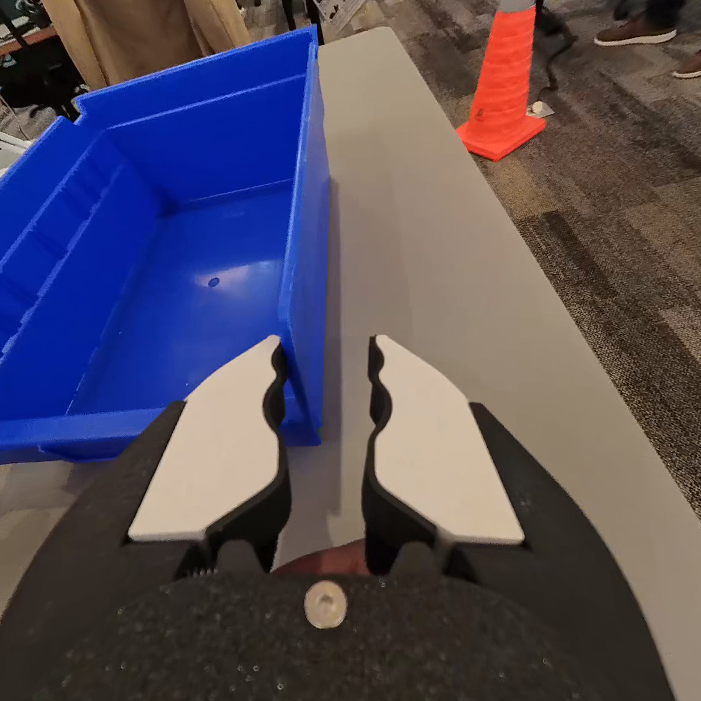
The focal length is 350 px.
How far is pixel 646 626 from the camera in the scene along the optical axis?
0.170 feet

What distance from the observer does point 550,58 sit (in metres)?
1.882

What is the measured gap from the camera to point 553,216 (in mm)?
1290

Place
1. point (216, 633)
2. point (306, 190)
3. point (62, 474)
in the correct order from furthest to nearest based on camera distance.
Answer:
point (62, 474), point (306, 190), point (216, 633)

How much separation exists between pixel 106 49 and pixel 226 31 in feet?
1.353

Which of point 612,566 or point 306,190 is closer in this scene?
point 612,566

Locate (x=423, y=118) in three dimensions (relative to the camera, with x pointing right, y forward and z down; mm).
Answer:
(71, 366, -233)

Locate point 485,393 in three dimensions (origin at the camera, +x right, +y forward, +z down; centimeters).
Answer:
(7.1, 18.9, 2.4)

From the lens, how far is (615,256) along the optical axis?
3.758 feet

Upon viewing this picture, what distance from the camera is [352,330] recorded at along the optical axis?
0.750 ft

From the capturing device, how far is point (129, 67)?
4.132 ft

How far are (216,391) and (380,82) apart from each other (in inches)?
18.89

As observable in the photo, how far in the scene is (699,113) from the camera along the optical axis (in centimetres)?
145.5

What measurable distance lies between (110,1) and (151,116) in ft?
4.517

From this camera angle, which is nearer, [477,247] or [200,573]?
[200,573]

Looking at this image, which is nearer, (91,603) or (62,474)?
(91,603)

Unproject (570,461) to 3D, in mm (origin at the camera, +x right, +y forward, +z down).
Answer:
(100, 164, 52)

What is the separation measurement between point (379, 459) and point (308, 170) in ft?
0.503

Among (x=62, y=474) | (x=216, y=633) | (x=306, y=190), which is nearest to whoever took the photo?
(x=216, y=633)

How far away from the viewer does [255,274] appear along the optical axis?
0.903 ft

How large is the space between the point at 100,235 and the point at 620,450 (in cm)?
37.6

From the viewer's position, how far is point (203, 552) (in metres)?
0.059

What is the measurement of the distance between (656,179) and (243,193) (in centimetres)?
156.1
